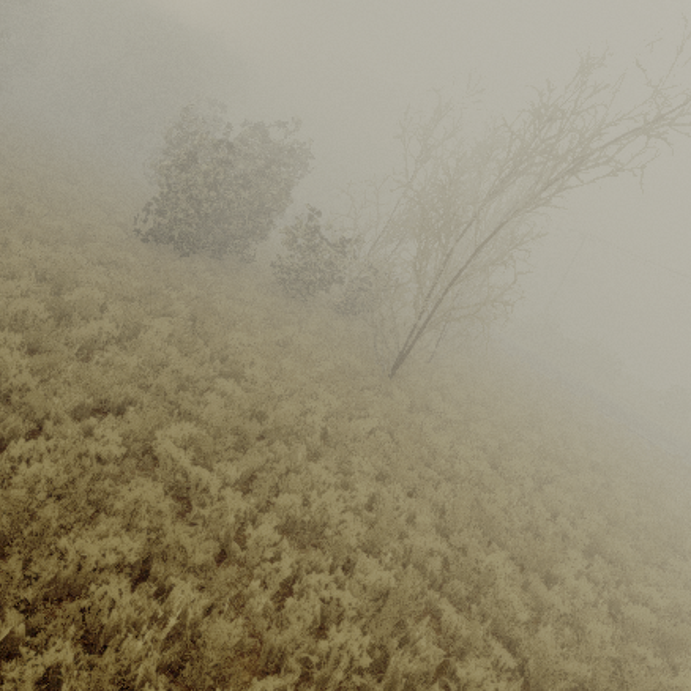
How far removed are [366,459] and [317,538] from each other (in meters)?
2.49

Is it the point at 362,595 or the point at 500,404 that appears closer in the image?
the point at 362,595

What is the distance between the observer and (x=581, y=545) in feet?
34.5

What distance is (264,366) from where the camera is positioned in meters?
12.0

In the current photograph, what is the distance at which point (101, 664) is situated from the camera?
4.69 metres

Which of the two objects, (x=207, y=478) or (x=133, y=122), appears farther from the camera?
(x=133, y=122)

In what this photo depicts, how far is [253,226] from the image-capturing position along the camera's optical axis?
21.9 m

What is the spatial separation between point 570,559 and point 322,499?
5546mm

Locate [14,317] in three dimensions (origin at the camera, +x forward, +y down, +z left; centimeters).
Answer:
(1031, -61, 615)

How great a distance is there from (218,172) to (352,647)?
55.1 feet

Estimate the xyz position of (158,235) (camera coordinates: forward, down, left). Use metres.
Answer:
(19.38, -4.20, 6.83)

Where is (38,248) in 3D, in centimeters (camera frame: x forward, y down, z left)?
(1461, -275, 825)

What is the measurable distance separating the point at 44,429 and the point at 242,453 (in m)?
2.71

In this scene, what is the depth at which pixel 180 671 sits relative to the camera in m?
5.41

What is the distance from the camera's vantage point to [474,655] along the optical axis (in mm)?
6639

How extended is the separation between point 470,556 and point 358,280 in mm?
15658

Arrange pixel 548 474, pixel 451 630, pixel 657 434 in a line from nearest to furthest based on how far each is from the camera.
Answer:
pixel 451 630 → pixel 548 474 → pixel 657 434

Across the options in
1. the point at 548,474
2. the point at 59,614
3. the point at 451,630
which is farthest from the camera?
the point at 548,474

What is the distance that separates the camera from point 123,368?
31.9 feet

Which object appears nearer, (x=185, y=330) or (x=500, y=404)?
(x=185, y=330)

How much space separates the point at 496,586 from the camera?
26.4ft
